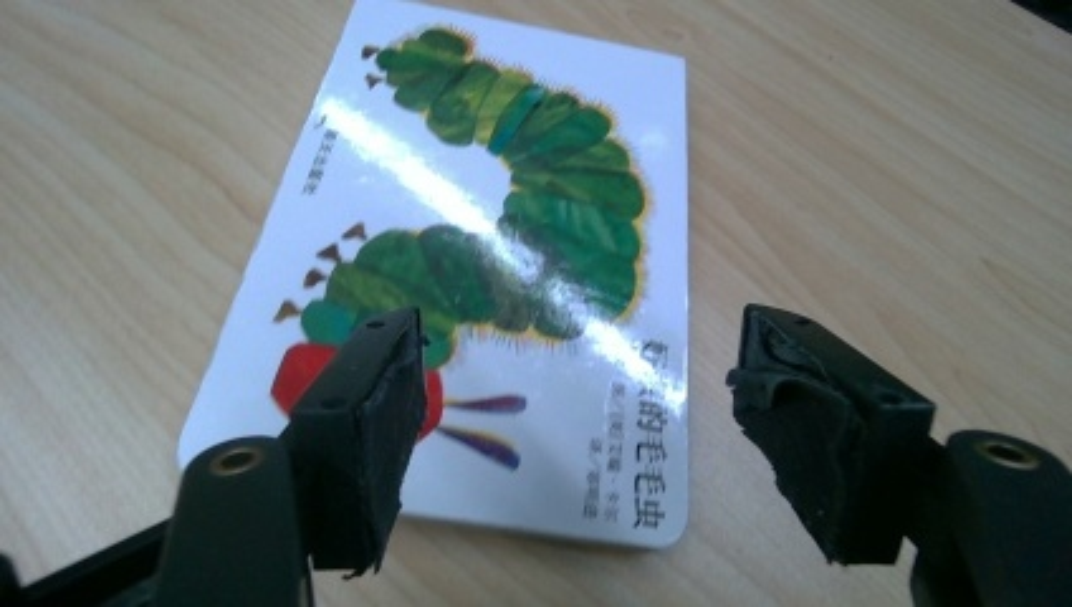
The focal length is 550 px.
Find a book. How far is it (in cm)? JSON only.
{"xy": [481, 201], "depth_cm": 17.9}
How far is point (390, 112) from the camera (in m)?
0.192
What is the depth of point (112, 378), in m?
0.146
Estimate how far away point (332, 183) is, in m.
0.175
